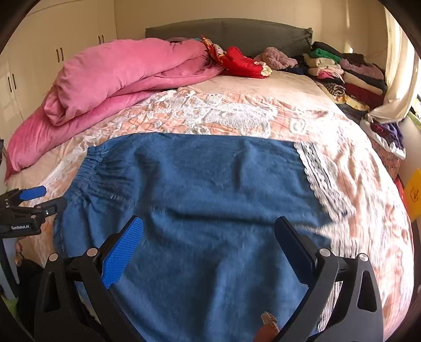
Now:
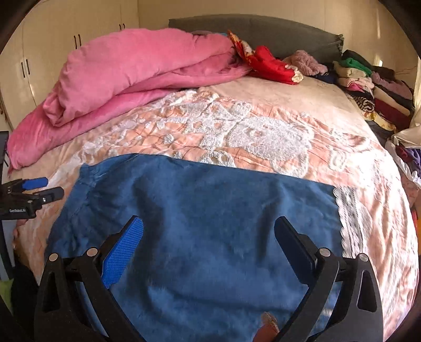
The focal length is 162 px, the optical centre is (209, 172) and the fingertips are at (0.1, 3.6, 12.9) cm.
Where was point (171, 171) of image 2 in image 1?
[163, 141]
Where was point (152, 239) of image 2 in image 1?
[151, 180]
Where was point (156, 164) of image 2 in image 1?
[151, 138]
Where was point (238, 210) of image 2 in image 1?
[216, 159]
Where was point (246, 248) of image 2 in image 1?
[225, 181]
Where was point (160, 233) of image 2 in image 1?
[158, 176]
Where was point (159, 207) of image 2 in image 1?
[156, 161]
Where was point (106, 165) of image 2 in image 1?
[110, 144]
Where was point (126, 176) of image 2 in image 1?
[128, 147]
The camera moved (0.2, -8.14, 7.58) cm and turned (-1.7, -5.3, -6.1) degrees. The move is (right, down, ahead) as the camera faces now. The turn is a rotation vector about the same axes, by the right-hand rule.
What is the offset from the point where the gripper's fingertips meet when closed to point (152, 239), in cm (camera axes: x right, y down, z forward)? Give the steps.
In image 1: (151, 180)
Lens distortion: too large to triangulate
Depth ~ 17.3 cm
Right of the camera ~ -6.8 cm
Down from the camera ~ 7.9 cm
Offset = (right, down, depth) - fingertips = (-6.8, 7.9, 17.3) - (0.1, 3.6, 12.9) = (-6.9, 4.3, 4.4) cm
Is that point where the fingertips would close? no
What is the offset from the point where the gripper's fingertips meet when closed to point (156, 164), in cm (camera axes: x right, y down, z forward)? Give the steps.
In image 1: (151, 138)
Lens distortion: too large to triangulate
Depth ~ 25.3 cm
Right of the camera ~ -8.5 cm
Down from the camera ~ -1.4 cm
Offset = (right, down, depth) - fingertips = (-8.5, -1.4, 25.3) - (0.1, 3.6, 12.9) = (-8.6, -5.0, 12.4) cm
Is that point where the fingertips would close? no
